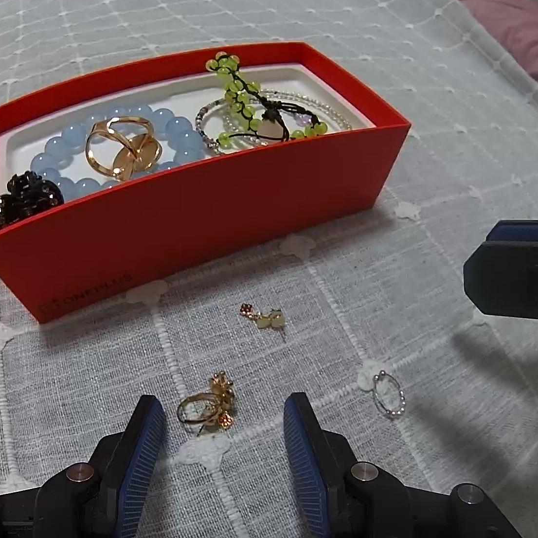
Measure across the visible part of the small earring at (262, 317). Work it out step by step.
Real size ≈ 1.9 cm
Edges: (238, 313), (285, 321)
Size in pixels = sqrt((285 - 238)^2 + (321 - 313)^2) = 48 px
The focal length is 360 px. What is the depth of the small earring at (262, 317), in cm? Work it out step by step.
Depth = focal length * real size / size in pixels = 360 * 1.9 / 48 = 14.2 cm
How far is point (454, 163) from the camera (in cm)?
21.0
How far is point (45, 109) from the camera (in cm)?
14.1
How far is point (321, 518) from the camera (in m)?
0.068
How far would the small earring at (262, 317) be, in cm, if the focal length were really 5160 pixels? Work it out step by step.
Depth = focal length * real size / size in pixels = 5160 * 1.9 / 48 = 204.2 cm
